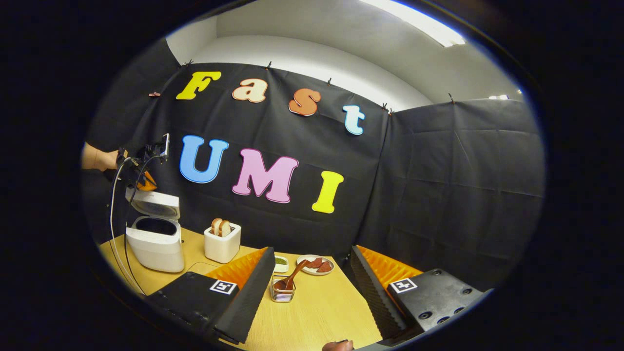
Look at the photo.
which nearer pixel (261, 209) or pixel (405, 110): pixel (261, 209)
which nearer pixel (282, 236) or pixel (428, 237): pixel (428, 237)
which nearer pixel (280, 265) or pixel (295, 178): pixel (280, 265)
